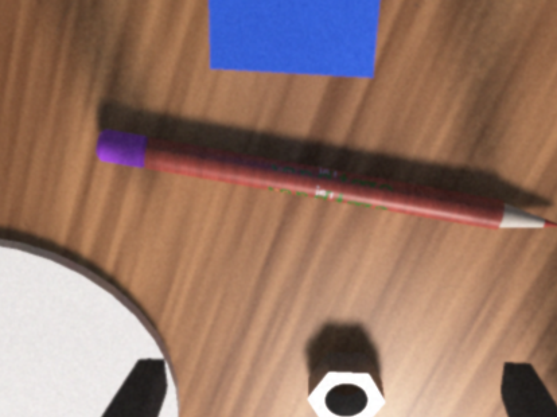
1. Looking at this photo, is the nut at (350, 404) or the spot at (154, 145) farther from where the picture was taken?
the nut at (350, 404)
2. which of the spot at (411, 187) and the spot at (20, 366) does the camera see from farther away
the spot at (20, 366)
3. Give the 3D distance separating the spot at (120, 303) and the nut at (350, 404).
roughly 73 millimeters
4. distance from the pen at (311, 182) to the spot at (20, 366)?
roughly 103 millimeters
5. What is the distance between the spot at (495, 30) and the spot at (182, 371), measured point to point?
roughly 128 millimeters
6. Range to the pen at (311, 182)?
roughly 172 millimeters
